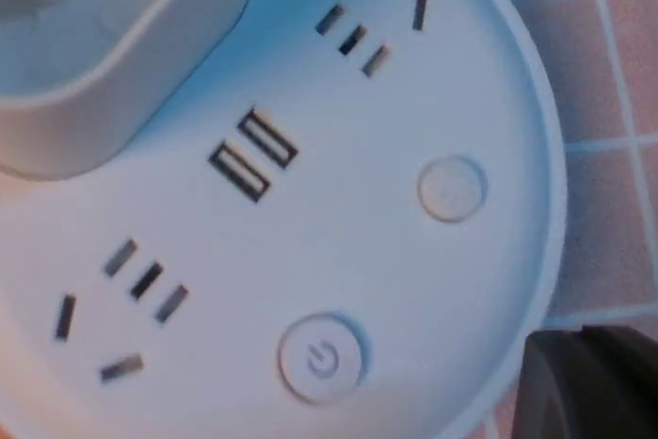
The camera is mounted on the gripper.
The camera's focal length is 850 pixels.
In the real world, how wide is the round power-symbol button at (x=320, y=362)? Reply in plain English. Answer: The round power-symbol button at (x=320, y=362) has a width of 0.6 inches.
